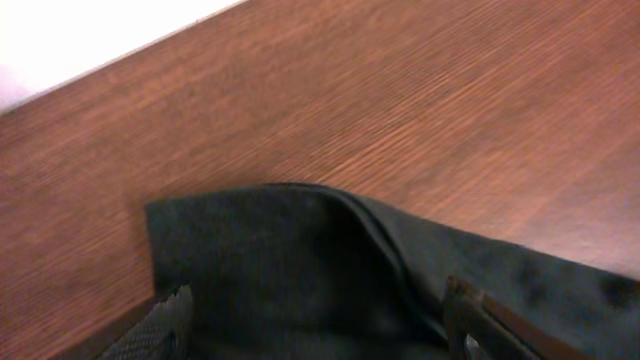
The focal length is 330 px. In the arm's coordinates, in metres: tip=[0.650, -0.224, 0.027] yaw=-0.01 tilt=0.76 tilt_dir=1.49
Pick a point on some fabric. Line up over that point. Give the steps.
Fabric: pixel (316, 269)
Going straight down, the gripper lands at: (314, 292)
Gap right in the image ≈ 0.001 m
Gap up in the image ≈ 0.008 m
Image right, in the arm's axes = (cos(yaw), sin(yaw)) = (cos(-0.01), sin(-0.01)) = (1.000, -0.010)
Image up, in the arm's axes = (-sin(yaw), cos(yaw)) = (0.010, 1.000)
Move = gap right × image right + gap up × image up = 0.001 × (1.000, -0.010) + 0.008 × (0.010, 1.000) = (0.001, 0.008) m
Target = tip + move = (0.650, -0.224) + (0.001, 0.008) = (0.651, -0.216) m
Length of the move = √(0.001² + 0.008²) = 0.008 m
Already lined up (within 0.02 m)? 0.008 < 0.02, so yes
